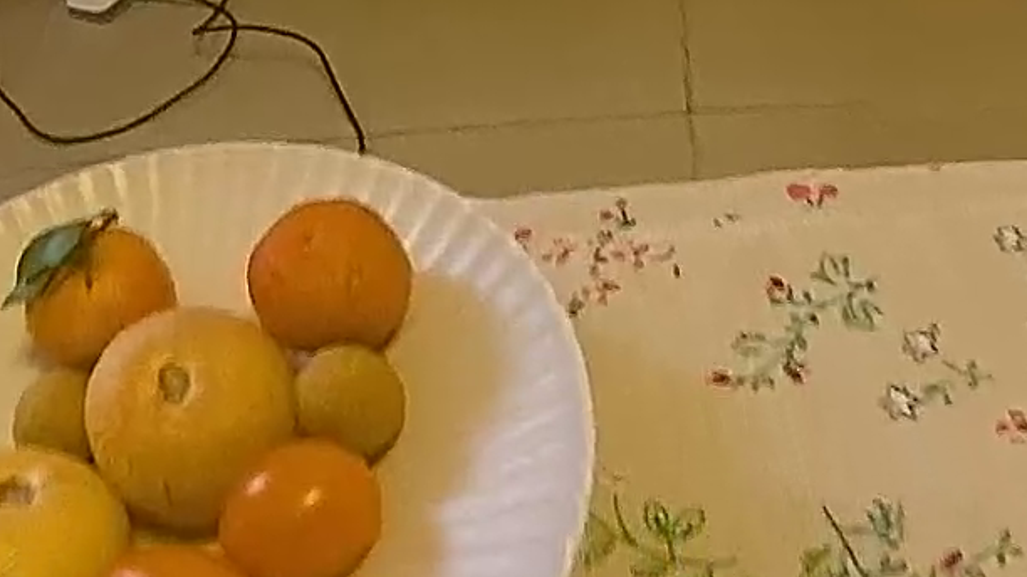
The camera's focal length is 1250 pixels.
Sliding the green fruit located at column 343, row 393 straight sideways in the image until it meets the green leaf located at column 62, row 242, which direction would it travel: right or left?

left

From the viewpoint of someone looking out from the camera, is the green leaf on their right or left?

left

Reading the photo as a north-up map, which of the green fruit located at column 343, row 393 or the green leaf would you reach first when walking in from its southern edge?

the green fruit

